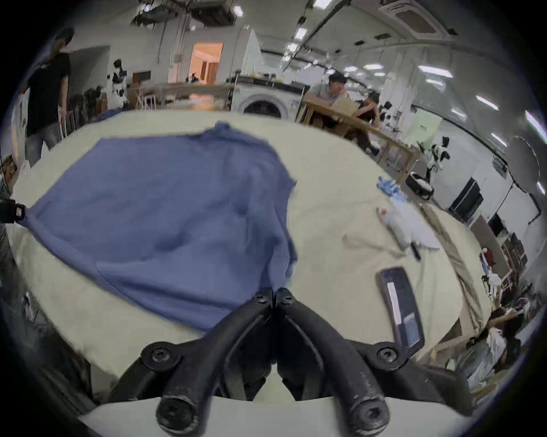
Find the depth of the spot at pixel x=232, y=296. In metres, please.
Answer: 0.141
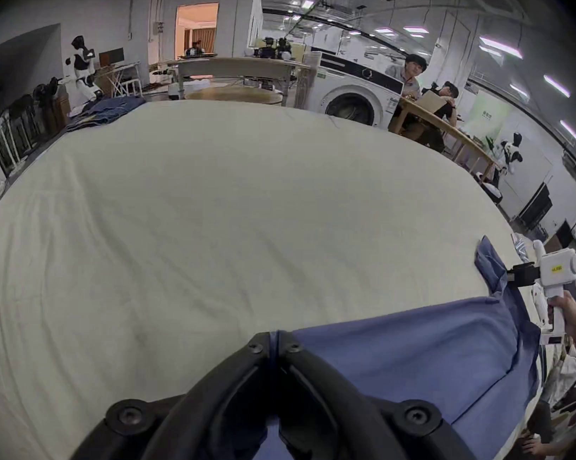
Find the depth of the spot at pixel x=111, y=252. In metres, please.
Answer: 0.165
